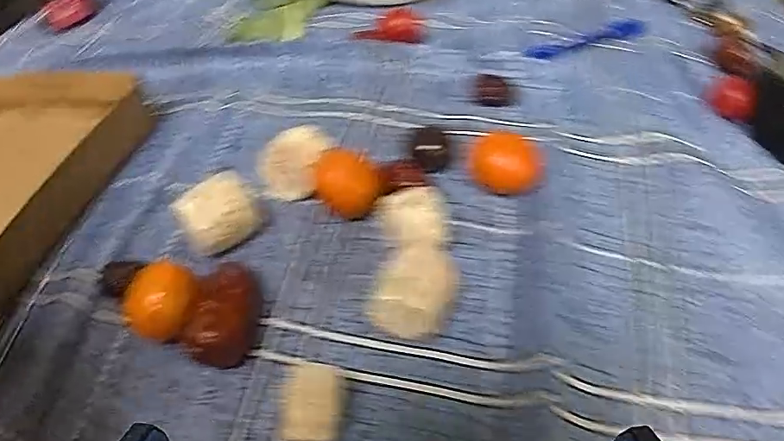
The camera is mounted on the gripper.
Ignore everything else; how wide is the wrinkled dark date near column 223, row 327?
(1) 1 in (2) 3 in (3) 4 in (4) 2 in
1
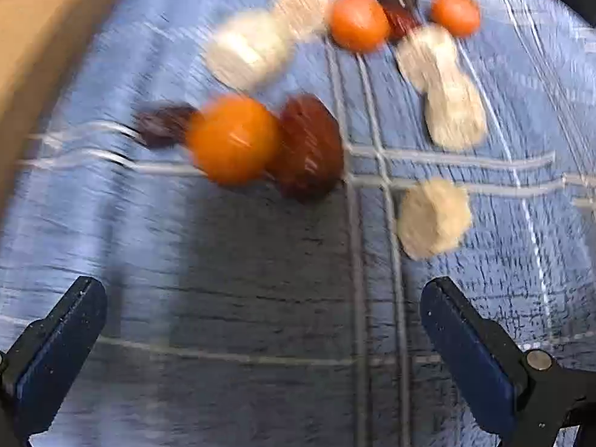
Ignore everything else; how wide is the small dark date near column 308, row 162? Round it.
1 in
